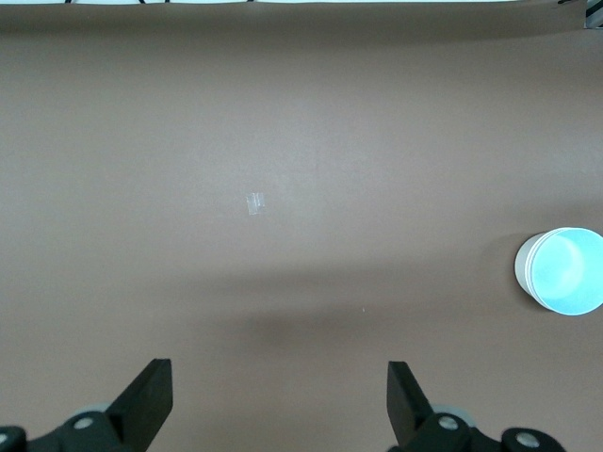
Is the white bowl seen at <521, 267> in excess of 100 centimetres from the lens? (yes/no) No
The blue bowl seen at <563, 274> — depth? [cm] 53.2 centimetres
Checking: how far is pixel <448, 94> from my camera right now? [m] 0.523 metres
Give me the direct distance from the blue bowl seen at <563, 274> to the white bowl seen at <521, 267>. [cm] 7.1 centimetres
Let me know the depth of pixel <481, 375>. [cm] 54.8 centimetres
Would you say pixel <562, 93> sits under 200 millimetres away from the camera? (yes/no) No
